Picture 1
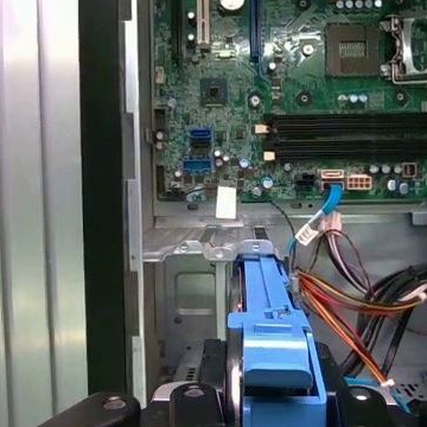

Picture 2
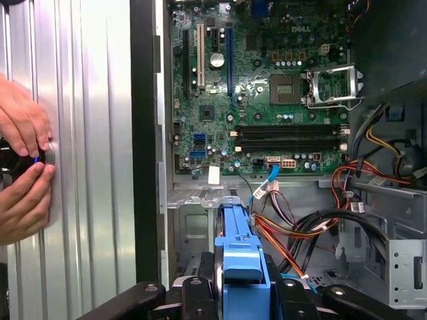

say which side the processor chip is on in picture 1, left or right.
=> right
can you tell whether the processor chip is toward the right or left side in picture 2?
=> right
